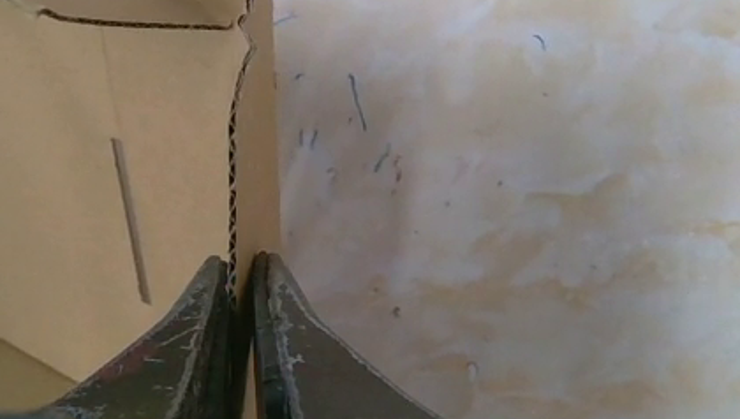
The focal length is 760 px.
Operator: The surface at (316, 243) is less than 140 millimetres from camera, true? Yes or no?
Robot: No.
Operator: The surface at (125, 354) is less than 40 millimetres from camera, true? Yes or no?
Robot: No.
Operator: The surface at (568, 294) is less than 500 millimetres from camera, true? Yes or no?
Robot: Yes.
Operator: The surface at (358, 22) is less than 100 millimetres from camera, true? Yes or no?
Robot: No.
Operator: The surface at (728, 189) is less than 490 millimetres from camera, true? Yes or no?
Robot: Yes.
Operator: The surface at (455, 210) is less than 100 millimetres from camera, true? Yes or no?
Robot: No.
